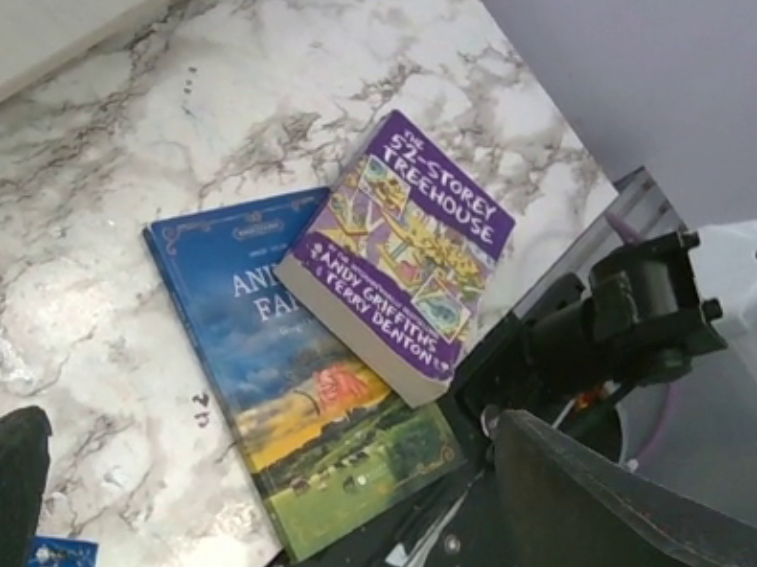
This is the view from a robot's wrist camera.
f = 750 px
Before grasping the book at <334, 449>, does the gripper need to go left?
Nope
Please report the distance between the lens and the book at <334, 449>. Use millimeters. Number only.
448
